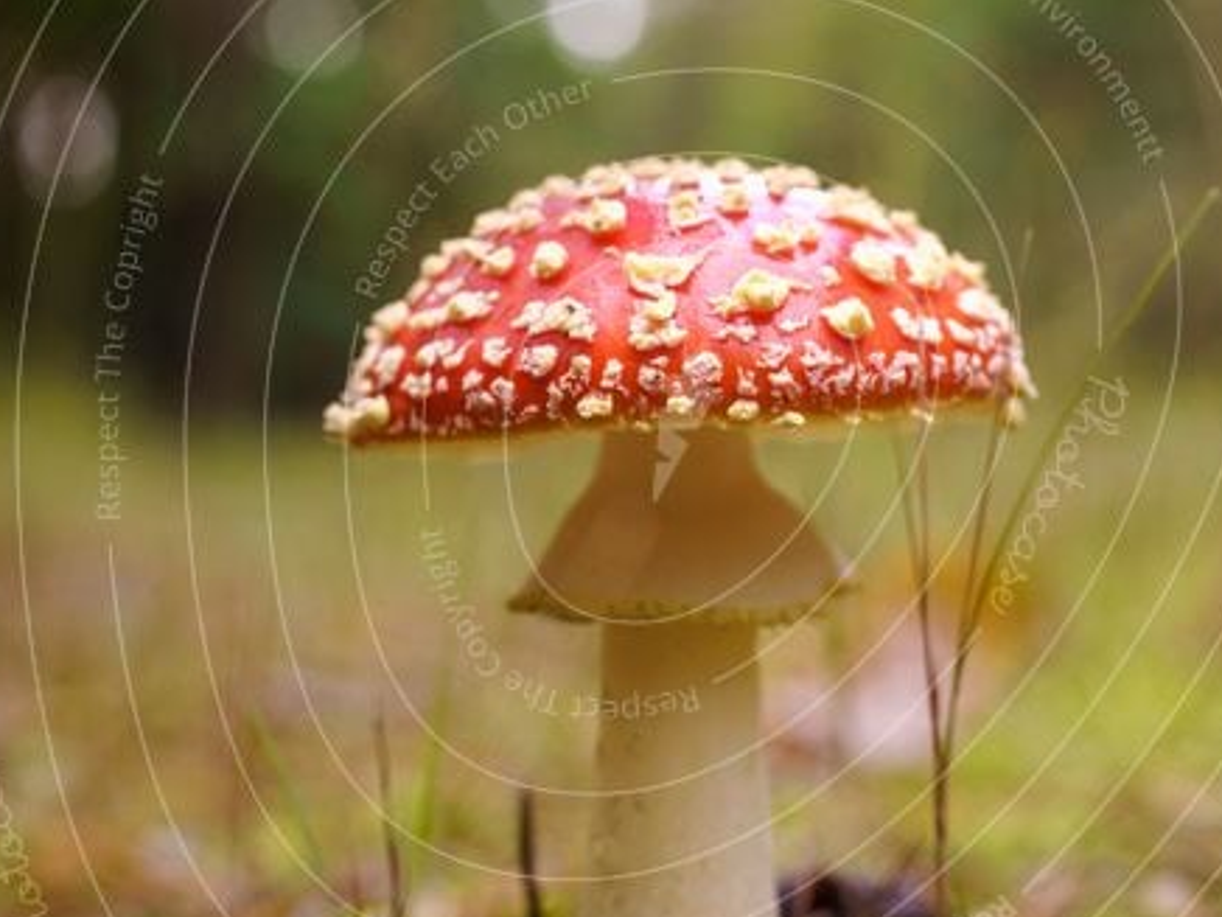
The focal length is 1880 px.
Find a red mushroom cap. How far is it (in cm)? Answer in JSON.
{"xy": [679, 309], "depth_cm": 26.8}
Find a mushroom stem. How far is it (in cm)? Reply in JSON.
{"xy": [679, 775], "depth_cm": 31.6}
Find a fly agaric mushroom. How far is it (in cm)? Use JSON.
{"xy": [679, 537], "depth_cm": 31.1}
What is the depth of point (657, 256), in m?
0.273
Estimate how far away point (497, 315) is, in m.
0.274
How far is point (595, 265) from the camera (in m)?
0.275
